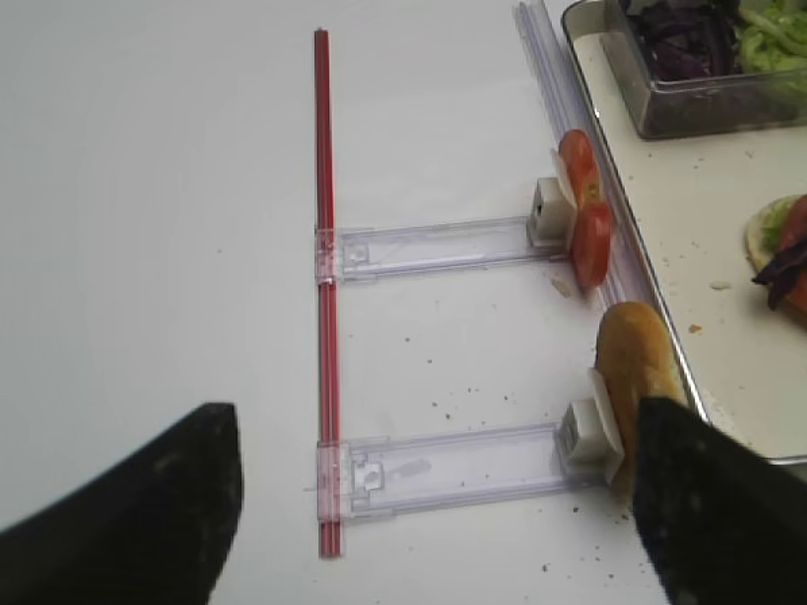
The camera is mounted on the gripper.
Q: How far would my fingertips travel in a straight line to get to the tomato slice at column 591, row 237?
A: 9.8 inches
